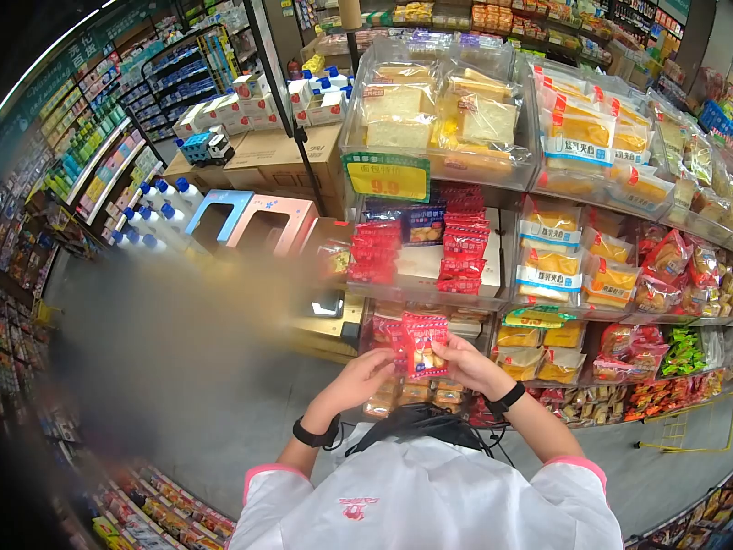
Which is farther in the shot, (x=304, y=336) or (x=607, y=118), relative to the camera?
(x=304, y=336)

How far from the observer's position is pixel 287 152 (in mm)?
661

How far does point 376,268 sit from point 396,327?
0.352 feet

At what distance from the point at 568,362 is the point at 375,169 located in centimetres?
63.8

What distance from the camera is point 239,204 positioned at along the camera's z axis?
2.316 ft

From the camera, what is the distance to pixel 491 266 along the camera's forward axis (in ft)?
1.717

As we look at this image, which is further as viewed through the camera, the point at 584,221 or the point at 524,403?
the point at 584,221

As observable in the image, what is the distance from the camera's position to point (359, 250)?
501 mm

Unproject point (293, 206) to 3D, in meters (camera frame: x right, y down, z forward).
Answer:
(-0.183, -0.166, 0.669)

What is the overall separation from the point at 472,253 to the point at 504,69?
428 mm

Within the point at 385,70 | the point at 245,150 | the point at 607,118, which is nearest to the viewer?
the point at 607,118

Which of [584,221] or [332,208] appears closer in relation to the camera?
[584,221]

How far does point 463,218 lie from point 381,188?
0.166 meters

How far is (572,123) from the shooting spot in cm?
28.8

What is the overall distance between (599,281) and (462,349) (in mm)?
302

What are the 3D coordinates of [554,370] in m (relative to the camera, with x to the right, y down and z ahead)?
(0.461, 0.248, 0.563)

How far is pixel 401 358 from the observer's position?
43.8 centimetres

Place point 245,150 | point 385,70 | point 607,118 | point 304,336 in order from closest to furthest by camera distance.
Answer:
1. point 607,118
2. point 385,70
3. point 245,150
4. point 304,336

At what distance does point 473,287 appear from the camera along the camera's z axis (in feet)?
1.496

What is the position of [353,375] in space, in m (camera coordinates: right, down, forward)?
(-0.022, 0.151, 0.409)

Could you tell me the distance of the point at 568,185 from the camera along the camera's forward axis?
1.117 feet

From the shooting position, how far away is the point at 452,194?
1.703ft

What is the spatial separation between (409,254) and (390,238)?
2.92 inches
